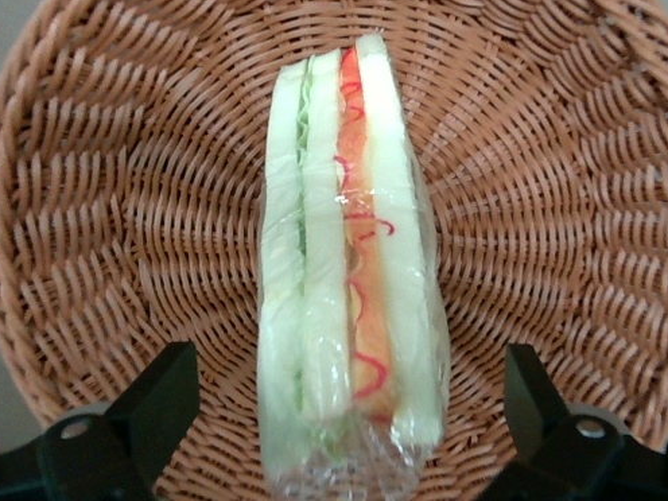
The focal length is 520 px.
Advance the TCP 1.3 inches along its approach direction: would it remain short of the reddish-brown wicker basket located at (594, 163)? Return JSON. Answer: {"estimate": true}
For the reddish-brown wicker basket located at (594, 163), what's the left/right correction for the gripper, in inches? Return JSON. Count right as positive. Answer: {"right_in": 4.0}
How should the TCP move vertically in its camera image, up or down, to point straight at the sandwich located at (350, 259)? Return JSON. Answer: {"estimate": "up"}
